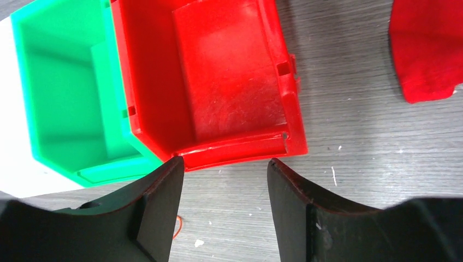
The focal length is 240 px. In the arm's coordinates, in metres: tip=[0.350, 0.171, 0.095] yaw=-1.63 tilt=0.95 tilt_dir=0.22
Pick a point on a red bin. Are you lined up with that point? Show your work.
Red bin: pixel (208, 64)
Spot straight below the gripper: (245, 157)
Error right in the picture ≈ -0.047 m
Error up in the picture ≈ 0.091 m
Picture right, in the arm's axes = (cos(yaw), sin(yaw)) = (cos(-1.63), sin(-1.63)) = (-0.059, -0.998)
Picture up, in the arm's axes = (-sin(yaw), cos(yaw)) = (0.998, -0.059)
Move = error right × picture right + error up × picture up = -0.047 × (-0.059, -0.998) + 0.091 × (0.998, -0.059) = (0.094, 0.042) m
New position = tip + move = (0.350, 0.171) + (0.094, 0.042) = (0.444, 0.213) m
Length of the move = √(0.094² + 0.042²) = 0.103 m
Lined up (within 0.02 m)? 0.103 ≥ 0.02, so no
